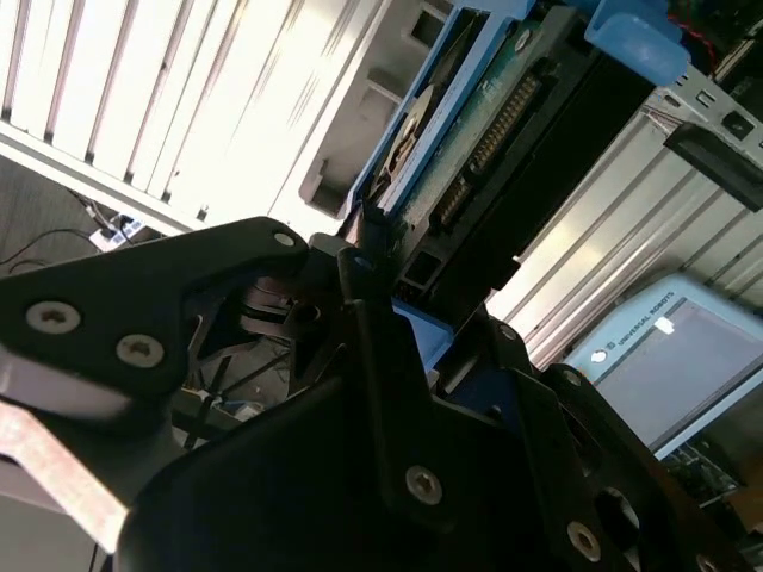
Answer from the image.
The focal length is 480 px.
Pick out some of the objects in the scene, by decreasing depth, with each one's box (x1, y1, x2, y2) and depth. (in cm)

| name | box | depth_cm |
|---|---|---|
| white power strip | [89, 216, 145, 253] | 137.0 |
| blue tablet | [565, 274, 763, 459] | 54.5 |
| perforated metal bracket | [647, 66, 763, 169] | 26.4 |

